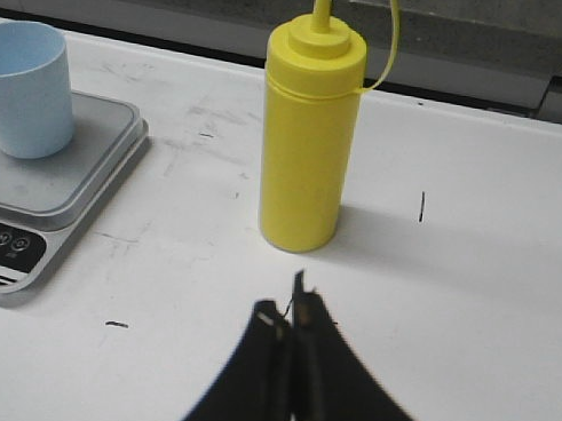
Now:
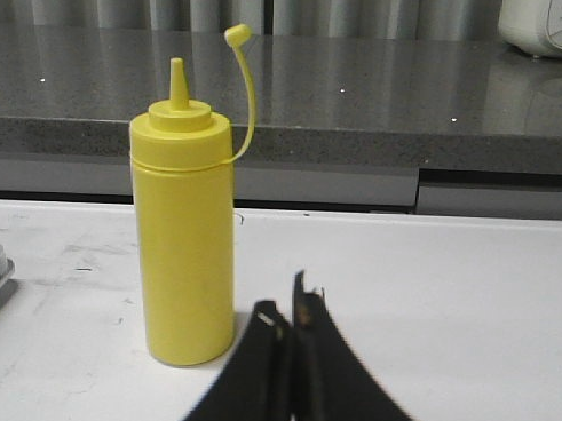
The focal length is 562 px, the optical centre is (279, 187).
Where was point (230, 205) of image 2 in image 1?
[352, 127]
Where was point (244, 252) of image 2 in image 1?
[353, 139]
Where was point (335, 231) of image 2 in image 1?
[447, 128]
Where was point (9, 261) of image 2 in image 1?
[144, 122]
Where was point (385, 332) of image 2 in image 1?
[476, 249]
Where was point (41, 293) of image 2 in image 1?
[170, 154]
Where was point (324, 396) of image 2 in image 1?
on the gripper
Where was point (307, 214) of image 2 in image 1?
[421, 103]
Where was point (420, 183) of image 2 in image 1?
[550, 88]
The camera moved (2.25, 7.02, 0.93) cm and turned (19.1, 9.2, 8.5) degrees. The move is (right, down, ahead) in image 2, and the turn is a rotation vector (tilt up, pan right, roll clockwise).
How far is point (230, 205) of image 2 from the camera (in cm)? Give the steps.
Match in image 1: (352, 127)
Lens distortion: small
Without the rotation = (352, 127) rotated by (-19.1, -9.2, -8.5) degrees = (266, 313)
Disparity in y = 313 - 205 = 108 px
Pixels from centre = 313 - 187 = 126 px
Depth = (focal length * move down - pixels from centre * move ahead) / disparity = (562 * 7.02 - 126 * 0.93) / 108 = (3945.24 - 117.18) / 108 = 3828.06 / 108 = 35.4 cm
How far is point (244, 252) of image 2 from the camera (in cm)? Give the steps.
Match in image 1: (353, 139)
Lens distortion: small
Without the rotation = (353, 139) rotated by (-19.1, -9.2, -8.5) degrees = (269, 325)
Disparity in y = 325 - 252 = 73 px
Pixels from centre = 325 - 187 = 138 px
Depth = (focal length * move down - pixels from centre * move ahead) / disparity = (562 * 7.02 - 138 * 0.93) / 73 = (3945.24 - 128.34) / 73 = 3816.9 / 73 = 52.3 cm
